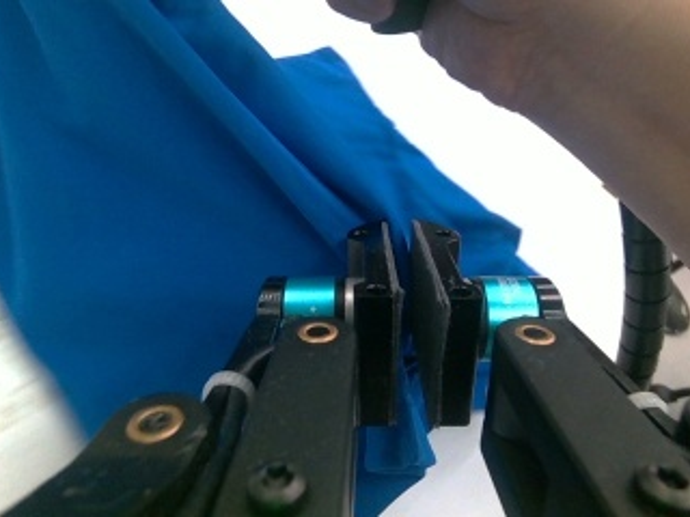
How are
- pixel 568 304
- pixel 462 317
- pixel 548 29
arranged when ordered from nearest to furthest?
pixel 462 317 < pixel 548 29 < pixel 568 304

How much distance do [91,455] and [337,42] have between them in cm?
36.4

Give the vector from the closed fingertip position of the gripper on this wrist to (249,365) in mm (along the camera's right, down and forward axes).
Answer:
(-29, 15, -35)

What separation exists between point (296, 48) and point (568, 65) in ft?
0.824

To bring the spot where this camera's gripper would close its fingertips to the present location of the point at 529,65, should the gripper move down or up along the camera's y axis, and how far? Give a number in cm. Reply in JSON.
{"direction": "up", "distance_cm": 5.4}

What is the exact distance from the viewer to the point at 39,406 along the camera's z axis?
13.9 cm

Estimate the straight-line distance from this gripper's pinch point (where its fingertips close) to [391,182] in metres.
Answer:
0.159

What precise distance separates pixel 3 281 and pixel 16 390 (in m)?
0.036

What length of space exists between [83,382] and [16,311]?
0.108ft

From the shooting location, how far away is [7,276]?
0.150 m

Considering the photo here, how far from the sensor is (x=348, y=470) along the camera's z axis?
0.051 metres

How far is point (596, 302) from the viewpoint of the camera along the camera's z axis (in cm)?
29.2

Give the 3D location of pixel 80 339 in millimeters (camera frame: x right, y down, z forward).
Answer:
(-80, 25, 144)

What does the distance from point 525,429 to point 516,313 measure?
0.092 feet

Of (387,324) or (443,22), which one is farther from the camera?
(443,22)

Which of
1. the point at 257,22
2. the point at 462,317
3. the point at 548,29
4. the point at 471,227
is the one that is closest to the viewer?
the point at 462,317

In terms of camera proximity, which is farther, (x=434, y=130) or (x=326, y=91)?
(x=434, y=130)

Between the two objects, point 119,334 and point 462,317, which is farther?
point 119,334

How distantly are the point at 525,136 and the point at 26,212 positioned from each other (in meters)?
0.371

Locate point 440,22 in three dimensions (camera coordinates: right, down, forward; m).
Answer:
(0.029, -0.072, 0.141)

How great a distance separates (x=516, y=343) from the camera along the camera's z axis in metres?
0.071

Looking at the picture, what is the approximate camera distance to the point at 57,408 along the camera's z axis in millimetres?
141

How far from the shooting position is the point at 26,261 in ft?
0.480

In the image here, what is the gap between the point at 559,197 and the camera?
0.360m

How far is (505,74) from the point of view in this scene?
0.130 metres

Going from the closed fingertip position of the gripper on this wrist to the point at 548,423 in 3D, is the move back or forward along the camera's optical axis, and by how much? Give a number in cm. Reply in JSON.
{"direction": "back", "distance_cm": 5.5}

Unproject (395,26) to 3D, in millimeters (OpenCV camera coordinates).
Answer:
(17, -77, 154)
